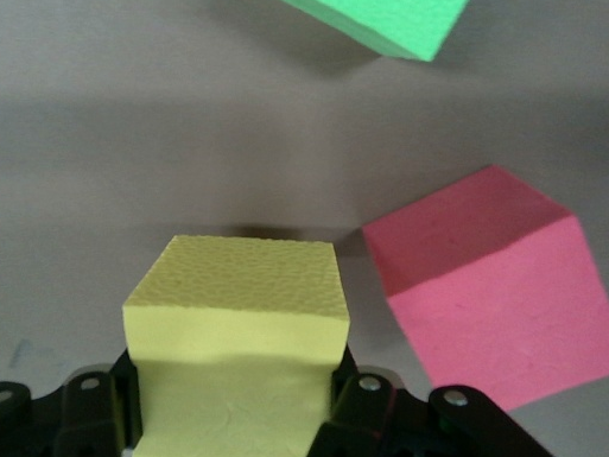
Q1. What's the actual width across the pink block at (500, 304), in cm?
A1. Around 5.9 centimeters across.

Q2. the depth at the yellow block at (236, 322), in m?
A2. It's roughly 0.124 meters from the lens.

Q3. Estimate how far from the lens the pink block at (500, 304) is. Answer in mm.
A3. I'd estimate 141 millimeters.

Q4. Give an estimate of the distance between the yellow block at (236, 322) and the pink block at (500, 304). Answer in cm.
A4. Estimated: 8.2 centimeters.

